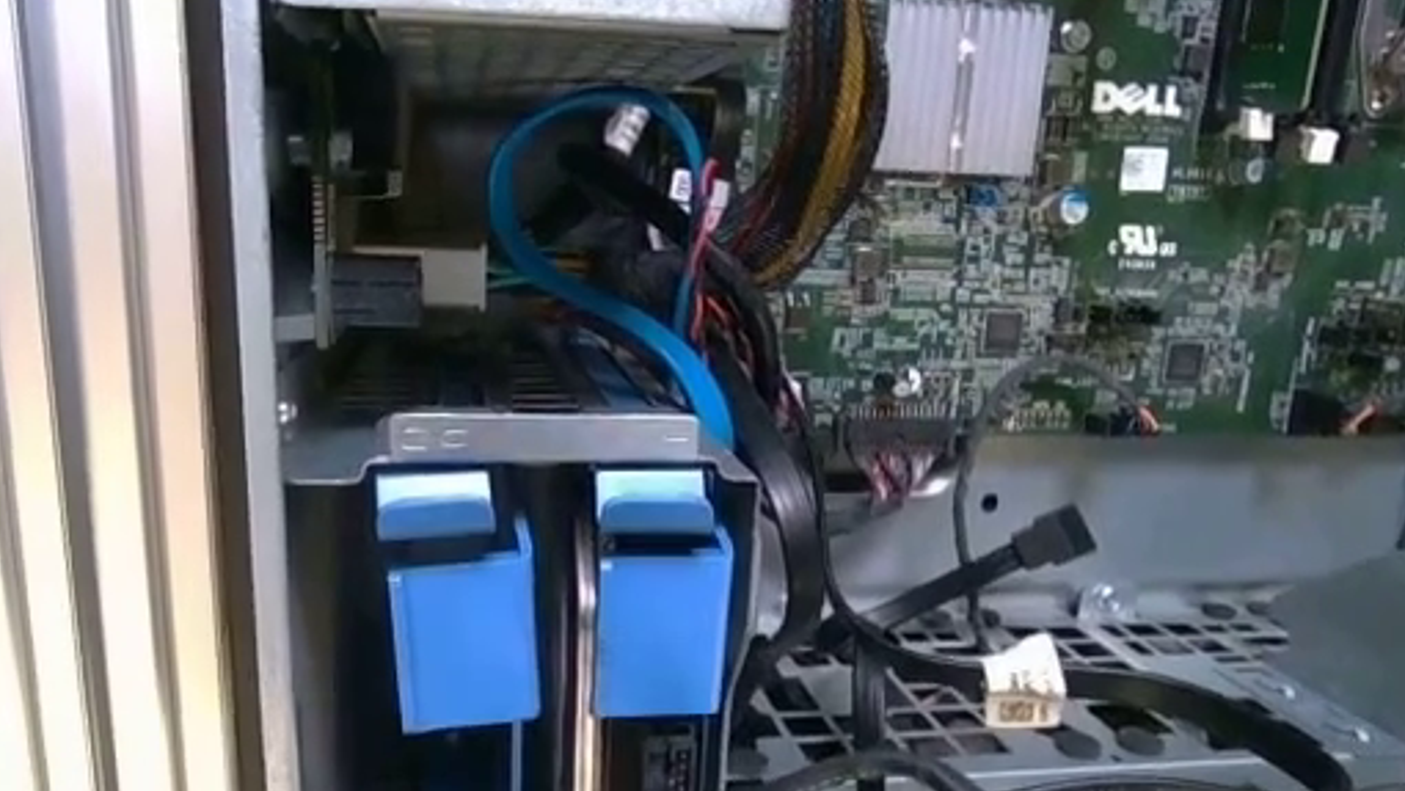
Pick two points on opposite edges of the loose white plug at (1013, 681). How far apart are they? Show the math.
True size ≈ 1.3 cm
Edge pixels: (985, 683), (1065, 679)
Apparent size = √((1065 - 985)² + (683 - 679)²) = 80 px
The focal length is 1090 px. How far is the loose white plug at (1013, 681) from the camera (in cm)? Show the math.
Depth = focal length · true size / apparent size = 1090 · 1.3 / 80 = 17.7 cm
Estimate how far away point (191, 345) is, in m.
0.294
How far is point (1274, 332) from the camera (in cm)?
31.4
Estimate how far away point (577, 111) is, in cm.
21.1
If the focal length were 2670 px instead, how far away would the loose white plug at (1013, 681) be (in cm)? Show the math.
Depth = focal length · true size / apparent size = 2670 · 1.3 / 80 = 43.4 cm
